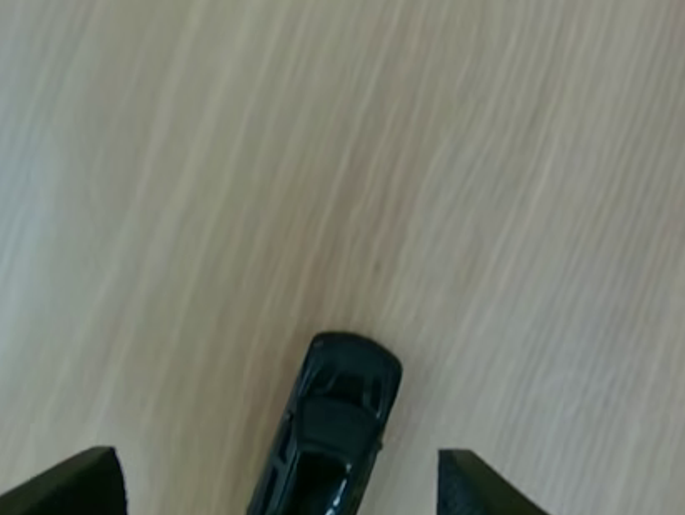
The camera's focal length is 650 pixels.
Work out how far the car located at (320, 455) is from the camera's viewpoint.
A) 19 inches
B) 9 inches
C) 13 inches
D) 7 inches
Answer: D
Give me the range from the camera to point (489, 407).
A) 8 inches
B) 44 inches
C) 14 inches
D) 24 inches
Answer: A
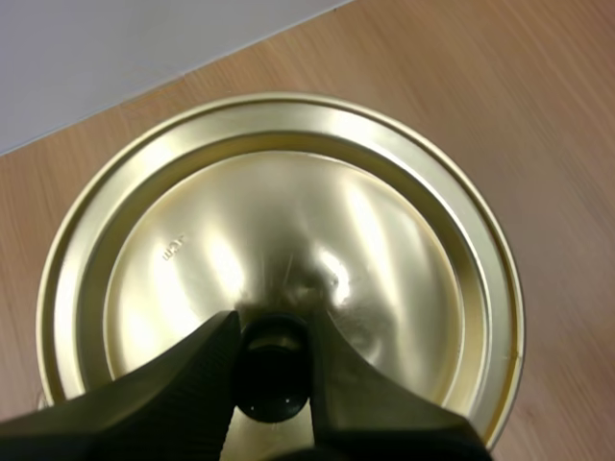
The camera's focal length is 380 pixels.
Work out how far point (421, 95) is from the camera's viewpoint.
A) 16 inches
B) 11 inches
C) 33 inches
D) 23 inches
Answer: B
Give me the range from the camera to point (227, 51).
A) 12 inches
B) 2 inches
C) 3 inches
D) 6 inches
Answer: A
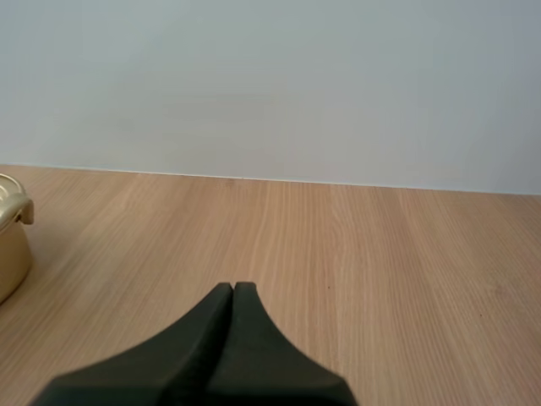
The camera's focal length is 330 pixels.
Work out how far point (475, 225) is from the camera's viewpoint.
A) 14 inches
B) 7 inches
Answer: A
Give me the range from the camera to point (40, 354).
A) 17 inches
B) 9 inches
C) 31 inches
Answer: B
